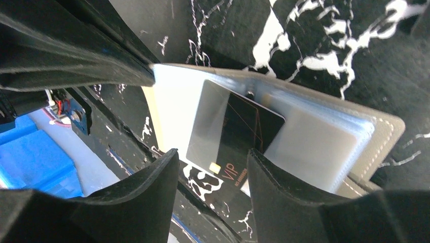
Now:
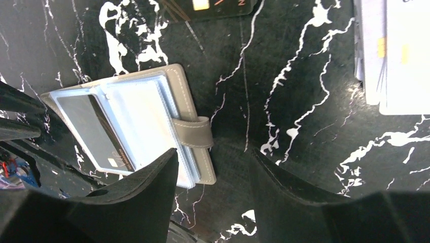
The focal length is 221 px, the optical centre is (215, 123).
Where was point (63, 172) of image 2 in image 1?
[119, 132]
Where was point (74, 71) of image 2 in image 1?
[190, 42]
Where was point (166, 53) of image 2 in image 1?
[356, 71]
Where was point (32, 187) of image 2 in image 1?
[80, 133]
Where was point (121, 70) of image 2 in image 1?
[264, 65]
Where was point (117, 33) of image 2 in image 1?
[291, 19]
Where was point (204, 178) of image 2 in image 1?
hidden
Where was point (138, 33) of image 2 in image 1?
[328, 29]
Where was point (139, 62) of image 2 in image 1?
[301, 66]
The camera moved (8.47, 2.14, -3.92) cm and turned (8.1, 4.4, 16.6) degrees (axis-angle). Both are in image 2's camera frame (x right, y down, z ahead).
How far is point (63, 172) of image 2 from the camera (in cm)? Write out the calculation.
In image 1: (119, 132)
Lens distortion: small
Corrected for the turn = (119, 132) rotated by (-8.1, -4.4, -16.6) degrees = (107, 196)
Disparity in x = 107 - 63 = 44 px
Pixels from centre = 107 - 215 = -108 px
Depth = (focal length * move right - pixels from centre * move ahead) / disparity = (221 * 8.47 - (-108) * (-3.92)) / 44 = (1871.87 - 423.36) / 44 = 1448.51 / 44 = 32.9 cm
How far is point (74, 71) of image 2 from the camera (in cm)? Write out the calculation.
In image 1: (190, 42)
Lens distortion: small
Corrected for the turn = (190, 42) rotated by (-8.1, -4.4, -16.6) degrees = (157, 87)
Disparity in x = 157 - 74 = 83 px
Pixels from centre = 157 - 215 = -58 px
Depth = (focal length * move right - pixels from centre * move ahead) / disparity = (221 * 8.47 - (-58) * (-3.92)) / 83 = (1871.87 - 227.36) / 83 = 1644.51 / 83 = 19.8 cm
